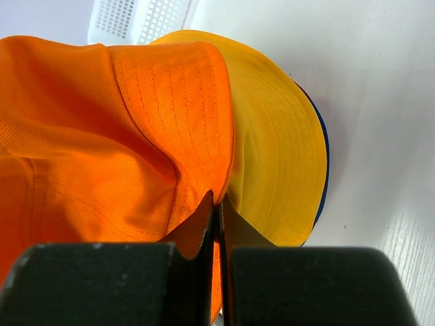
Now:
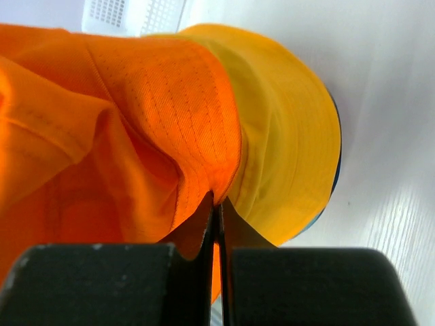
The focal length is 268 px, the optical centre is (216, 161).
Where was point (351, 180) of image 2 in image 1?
[347, 201]
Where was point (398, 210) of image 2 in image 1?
[400, 237]
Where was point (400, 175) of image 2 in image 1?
[401, 197]
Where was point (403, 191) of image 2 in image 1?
[404, 216]
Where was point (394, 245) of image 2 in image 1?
hidden
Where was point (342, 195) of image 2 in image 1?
[337, 218]
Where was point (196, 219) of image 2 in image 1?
on the gripper
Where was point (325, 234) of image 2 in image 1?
hidden
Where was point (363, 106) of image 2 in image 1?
[360, 122]
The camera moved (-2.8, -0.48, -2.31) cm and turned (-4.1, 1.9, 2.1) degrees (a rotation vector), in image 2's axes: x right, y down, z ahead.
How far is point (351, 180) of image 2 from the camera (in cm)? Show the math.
Match in image 1: (347, 201)
Lens distortion: small
With the camera's turn undone = (347, 201) rotated by (4.1, -1.9, -2.1) degrees = (336, 177)
Shift in x = 336 - 351 = -15 px
Pixels from centre = 336 - 216 = 120 px
Depth = (focal length × move right - pixels from centre × move ahead) / shift = (268 × (-2.8) - 120 × (-2.31)) / (-15) = (-750.4 - (-277.2)) / (-15) = -473.2 / (-15) = 31.5 cm
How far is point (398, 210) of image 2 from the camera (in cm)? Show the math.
Match in image 1: (400, 237)
Lens distortion: too large to triangulate
Depth by eye ≈ 29.0 cm
